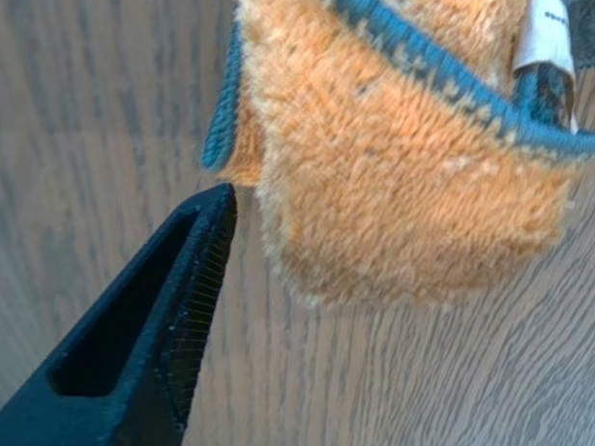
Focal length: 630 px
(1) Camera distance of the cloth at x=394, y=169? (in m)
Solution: It's roughly 0.094 meters from the lens.
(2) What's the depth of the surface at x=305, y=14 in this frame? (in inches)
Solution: Close to 3.5 inches.
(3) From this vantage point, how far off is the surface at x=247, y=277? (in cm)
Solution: Roughly 23.5 centimeters.
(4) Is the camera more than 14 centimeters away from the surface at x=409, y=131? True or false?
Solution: False.
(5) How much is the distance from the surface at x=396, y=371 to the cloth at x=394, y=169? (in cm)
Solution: It comes to 19.7 centimeters.
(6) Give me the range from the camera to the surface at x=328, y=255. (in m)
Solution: Somewhere near 0.108 meters.
